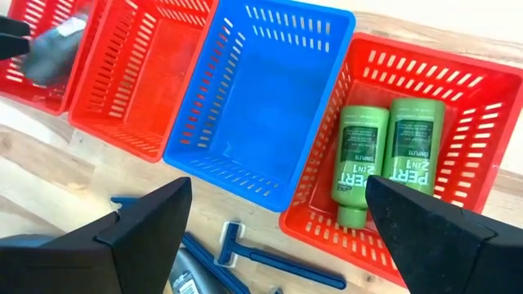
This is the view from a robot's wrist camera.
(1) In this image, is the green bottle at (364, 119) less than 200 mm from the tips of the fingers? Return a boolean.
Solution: True
